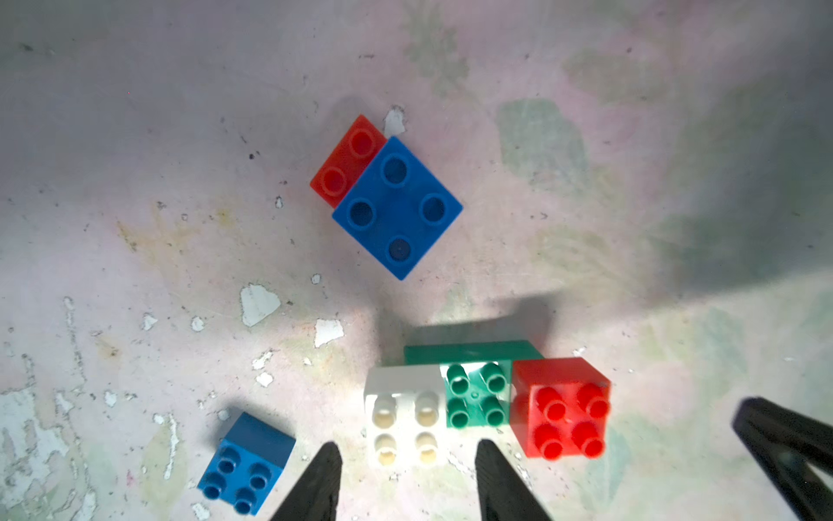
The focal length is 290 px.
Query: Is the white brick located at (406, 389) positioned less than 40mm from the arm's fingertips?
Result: Yes.
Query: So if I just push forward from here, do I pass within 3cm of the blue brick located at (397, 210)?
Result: No.
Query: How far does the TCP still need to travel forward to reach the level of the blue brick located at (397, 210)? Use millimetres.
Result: About 31mm.
